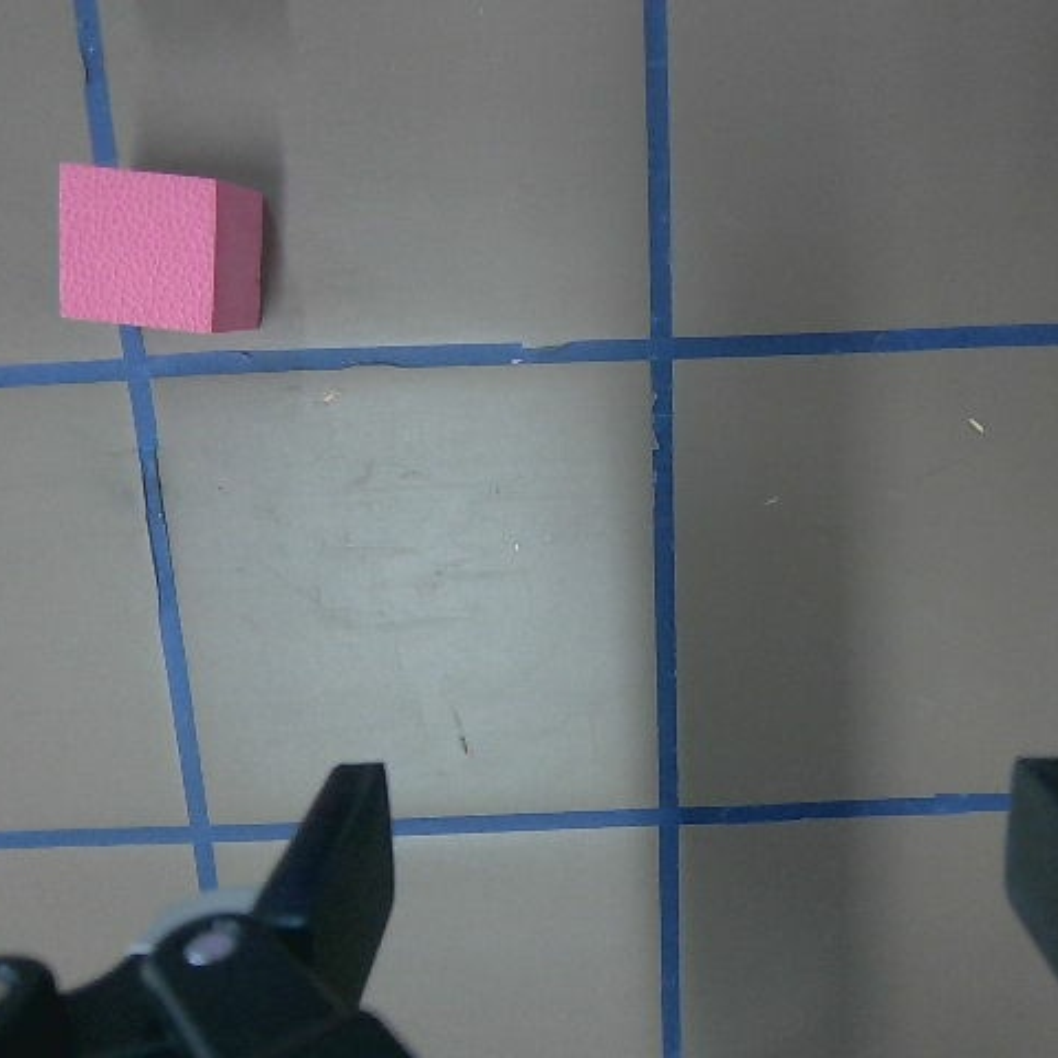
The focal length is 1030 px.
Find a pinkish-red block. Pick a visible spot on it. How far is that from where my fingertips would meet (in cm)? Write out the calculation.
Where the fingertips would meet: at (698, 776), depth ≈ 15.9 cm
Pinkish-red block: at (155, 247), depth ≈ 40.3 cm
Ahead = object depth - fingertip depth = 40.3 - 15.9 = 24.4 cm
Right of the fingertips ≈ -19.5 cm
Down from the fingertips ≈ -14.8 cm
Distance = √(ahead² + right² + down²) = √(24.4² + (-19.5)² + (-14.8)²) = 34.6 cm
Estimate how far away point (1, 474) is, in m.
0.485
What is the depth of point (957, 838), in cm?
54.4
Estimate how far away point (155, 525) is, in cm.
49.3
